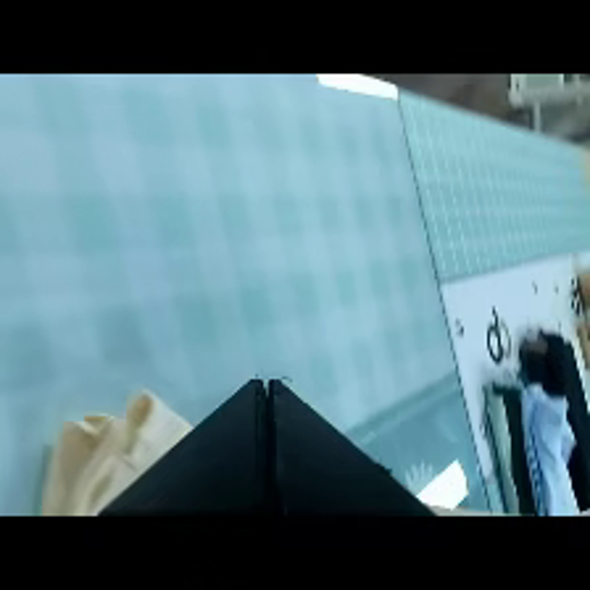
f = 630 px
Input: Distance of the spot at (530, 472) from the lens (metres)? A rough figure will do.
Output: Estimated at 0.93 metres.
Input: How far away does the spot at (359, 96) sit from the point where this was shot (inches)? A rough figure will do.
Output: Approximately 30 inches.
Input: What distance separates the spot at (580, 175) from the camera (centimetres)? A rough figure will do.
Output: It's about 163 centimetres away.
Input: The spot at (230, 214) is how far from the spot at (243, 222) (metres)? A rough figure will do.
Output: They're about 0.02 metres apart.
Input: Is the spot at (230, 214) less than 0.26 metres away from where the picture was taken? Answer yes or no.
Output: no
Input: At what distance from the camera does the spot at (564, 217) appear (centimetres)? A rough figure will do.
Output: It's roughly 144 centimetres from the lens.
